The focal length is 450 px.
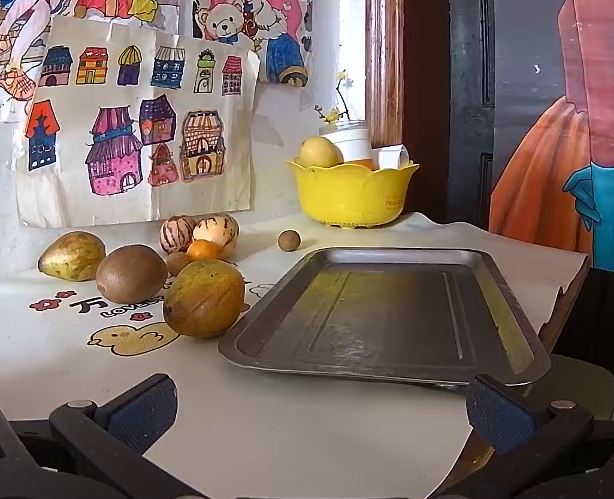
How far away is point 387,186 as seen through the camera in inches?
25.74

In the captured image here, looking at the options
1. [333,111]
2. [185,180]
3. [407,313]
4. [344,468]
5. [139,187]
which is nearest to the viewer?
[344,468]

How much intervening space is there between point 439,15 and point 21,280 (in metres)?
0.891

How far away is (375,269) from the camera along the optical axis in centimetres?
47.8

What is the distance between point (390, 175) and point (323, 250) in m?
0.196

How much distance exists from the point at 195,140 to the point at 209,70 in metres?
0.107

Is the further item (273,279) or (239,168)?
(239,168)

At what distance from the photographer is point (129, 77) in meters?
0.511

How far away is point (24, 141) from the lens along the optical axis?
432 mm

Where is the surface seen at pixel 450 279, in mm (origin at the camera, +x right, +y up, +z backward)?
(145, -30, -437)

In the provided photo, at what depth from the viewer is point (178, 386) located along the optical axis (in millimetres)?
251

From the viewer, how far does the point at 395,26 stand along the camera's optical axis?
28.61 inches

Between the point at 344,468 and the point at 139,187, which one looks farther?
the point at 139,187

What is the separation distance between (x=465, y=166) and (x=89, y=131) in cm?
74.7

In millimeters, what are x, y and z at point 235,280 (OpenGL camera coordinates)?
(-50, -22, -313)

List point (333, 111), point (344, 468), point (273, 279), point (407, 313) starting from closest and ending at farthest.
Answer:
point (344, 468)
point (407, 313)
point (273, 279)
point (333, 111)

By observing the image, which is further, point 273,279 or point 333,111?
point 333,111

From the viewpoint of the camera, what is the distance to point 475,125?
0.888 m

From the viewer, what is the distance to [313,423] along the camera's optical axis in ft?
0.715

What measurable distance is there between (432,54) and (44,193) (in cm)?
74.5

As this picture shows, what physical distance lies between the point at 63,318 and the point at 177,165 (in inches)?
12.32

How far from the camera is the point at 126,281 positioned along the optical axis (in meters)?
0.360

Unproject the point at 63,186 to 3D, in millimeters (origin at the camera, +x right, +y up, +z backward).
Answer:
(-292, 79, -477)
